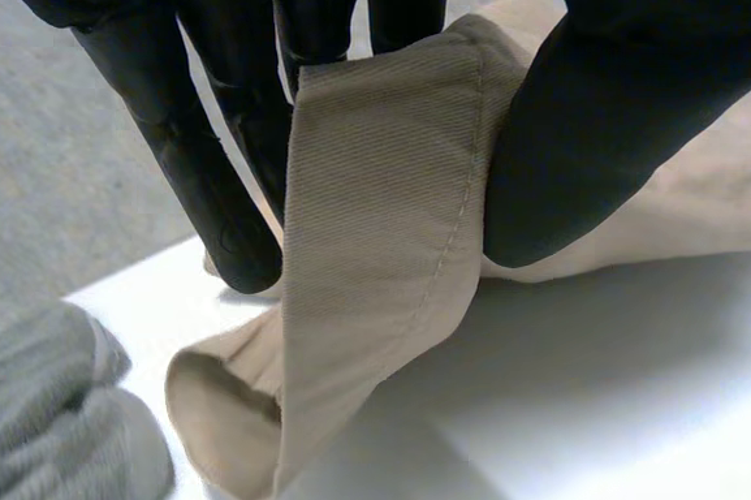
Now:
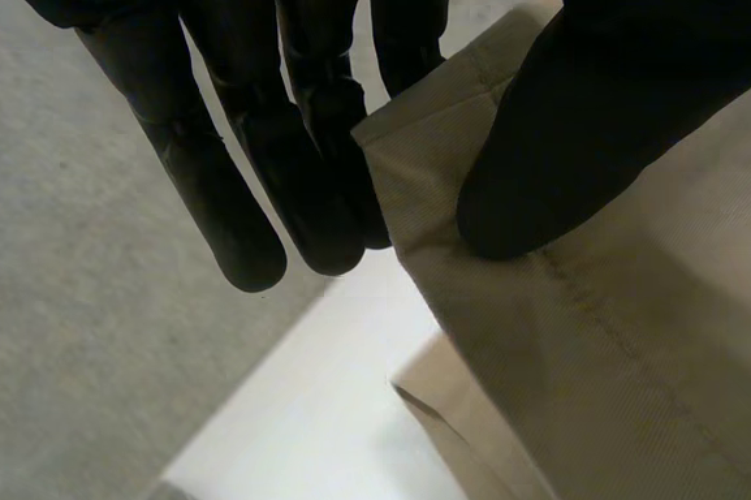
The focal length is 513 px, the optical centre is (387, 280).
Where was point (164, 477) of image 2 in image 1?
[63, 299]
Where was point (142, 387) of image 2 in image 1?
[73, 214]
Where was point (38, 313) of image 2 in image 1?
[1, 104]
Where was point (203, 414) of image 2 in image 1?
[120, 261]
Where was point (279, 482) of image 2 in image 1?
[173, 321]
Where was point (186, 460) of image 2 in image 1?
[90, 292]
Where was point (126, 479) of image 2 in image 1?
[26, 290]
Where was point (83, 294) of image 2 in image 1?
[51, 107]
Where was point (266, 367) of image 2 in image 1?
[193, 242]
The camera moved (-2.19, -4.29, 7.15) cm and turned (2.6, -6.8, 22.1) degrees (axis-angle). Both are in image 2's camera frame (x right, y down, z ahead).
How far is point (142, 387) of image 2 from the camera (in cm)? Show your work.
Match in image 1: (73, 214)
Lens distortion: small
With the camera's turn undone = (73, 214) rotated by (-2.6, 6.8, -22.1) degrees = (153, 344)
Parallax in y = 344 − 387 = -43 px
Pixels from centre = 344 − 280 = 64 px
Depth = (focal length × move down − pixels from centre × move ahead) / parallax = (513 × (-4.29) − 64 × 7.15) / (-43) = (-2200.77 − 457.6) / (-43) = -2658.37 / (-43) = 61.8 cm
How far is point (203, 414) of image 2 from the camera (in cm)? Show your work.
Match in image 1: (120, 261)
Lens distortion: small
With the camera's turn undone = (120, 261) rotated by (-2.6, 6.8, -22.1) degrees = (207, 370)
Parallax in y = 370 − 414 = -44 px
Pixels from centre = 370 − 280 = 90 px
Depth = (focal length × move down − pixels from centre × move ahead) / parallax = (513 × (-4.29) − 90 × 7.15) / (-44) = (-2200.77 − 643.5) / (-44) = -2844.27 / (-44) = 64.6 cm
